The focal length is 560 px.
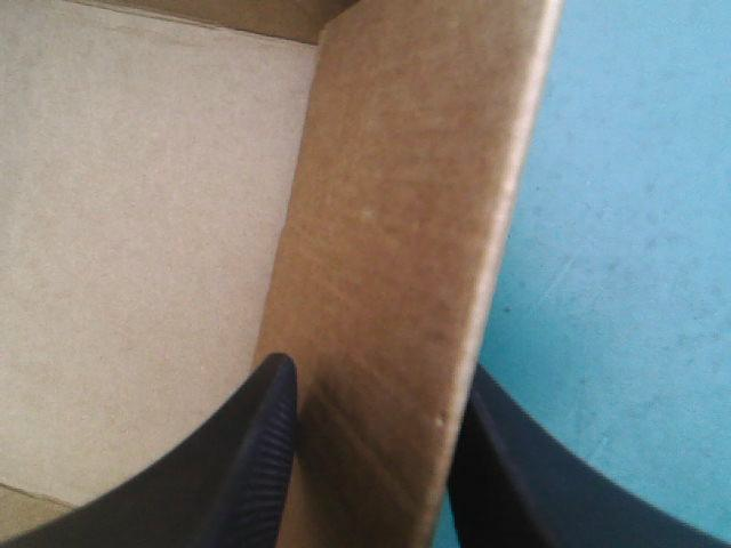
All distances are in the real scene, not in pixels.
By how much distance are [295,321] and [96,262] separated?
92 mm

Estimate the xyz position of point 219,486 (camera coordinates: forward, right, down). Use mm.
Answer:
(71, -18, 30)

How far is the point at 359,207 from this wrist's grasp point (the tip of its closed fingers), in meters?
0.041

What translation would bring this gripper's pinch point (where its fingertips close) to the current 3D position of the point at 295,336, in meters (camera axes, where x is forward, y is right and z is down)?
(0.028, -0.020, -0.009)

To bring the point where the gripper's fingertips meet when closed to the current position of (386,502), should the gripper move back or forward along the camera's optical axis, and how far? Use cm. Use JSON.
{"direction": "back", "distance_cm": 3.0}

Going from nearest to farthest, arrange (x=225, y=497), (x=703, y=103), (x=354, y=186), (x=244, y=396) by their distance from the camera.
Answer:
(x=225, y=497)
(x=244, y=396)
(x=354, y=186)
(x=703, y=103)

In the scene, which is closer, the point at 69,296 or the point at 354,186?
the point at 354,186

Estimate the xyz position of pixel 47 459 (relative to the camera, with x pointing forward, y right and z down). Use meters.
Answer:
(0.205, -0.114, 0.076)

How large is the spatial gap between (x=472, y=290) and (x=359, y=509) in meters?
0.047

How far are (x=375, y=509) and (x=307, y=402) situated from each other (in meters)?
0.040

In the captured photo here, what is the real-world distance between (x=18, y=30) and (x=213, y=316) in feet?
0.413

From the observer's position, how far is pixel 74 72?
7.97 inches

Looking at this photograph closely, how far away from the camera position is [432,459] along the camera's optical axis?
0.083 meters

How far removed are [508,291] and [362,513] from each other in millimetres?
101

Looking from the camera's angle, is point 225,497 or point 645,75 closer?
point 225,497

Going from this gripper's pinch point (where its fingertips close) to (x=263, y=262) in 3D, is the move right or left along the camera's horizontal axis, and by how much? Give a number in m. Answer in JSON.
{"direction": "left", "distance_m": 0.036}

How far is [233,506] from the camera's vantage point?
0.229 feet

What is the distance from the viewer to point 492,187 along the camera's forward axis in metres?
0.080

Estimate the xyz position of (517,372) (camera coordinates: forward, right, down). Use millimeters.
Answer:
(182, 49, 40)

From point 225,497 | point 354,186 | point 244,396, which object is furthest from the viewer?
point 354,186

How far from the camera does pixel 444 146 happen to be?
0.092 metres

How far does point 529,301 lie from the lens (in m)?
0.182

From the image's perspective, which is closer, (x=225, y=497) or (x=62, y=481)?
(x=225, y=497)

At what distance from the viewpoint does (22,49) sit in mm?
205

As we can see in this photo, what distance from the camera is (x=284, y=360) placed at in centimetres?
11.3

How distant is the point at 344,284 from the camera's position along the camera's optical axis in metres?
0.124

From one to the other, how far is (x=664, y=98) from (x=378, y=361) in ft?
0.440
